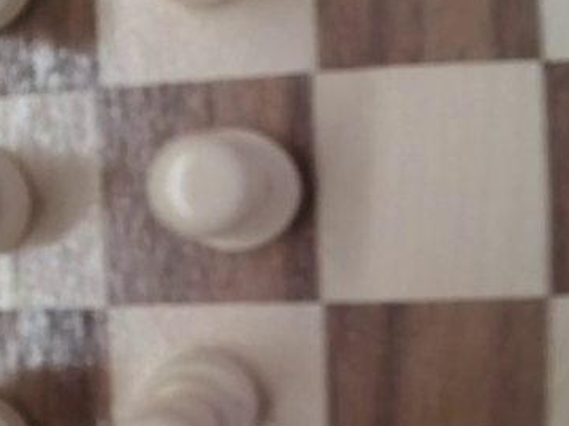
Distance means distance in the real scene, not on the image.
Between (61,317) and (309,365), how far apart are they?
0.04 meters

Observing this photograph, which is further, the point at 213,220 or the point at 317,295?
the point at 317,295

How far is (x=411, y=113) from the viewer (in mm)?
105

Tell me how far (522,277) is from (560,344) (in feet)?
0.03

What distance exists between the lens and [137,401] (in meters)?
0.11

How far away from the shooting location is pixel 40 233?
0.11 meters

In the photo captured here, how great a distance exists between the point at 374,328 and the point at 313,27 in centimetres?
4.1

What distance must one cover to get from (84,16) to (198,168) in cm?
4.2

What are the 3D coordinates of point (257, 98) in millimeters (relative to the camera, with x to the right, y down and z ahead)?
(-4, -15, 107)

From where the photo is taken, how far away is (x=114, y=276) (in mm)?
110

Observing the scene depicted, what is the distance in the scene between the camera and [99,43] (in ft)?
0.36

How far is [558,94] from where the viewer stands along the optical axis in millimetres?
103

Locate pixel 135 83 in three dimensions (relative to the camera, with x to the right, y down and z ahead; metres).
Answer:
(-0.020, -0.018, 0.109)

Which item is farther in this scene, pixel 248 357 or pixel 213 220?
pixel 248 357

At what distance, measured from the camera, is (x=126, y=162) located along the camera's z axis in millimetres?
109

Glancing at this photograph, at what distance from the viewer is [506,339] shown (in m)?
0.10

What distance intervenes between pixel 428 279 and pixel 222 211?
36 millimetres

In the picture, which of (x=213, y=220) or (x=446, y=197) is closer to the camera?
(x=213, y=220)

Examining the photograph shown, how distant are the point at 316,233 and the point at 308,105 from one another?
1.7cm

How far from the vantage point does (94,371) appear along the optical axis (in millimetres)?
111

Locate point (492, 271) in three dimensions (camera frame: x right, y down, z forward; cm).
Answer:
(2.7, 0.8, 10.5)
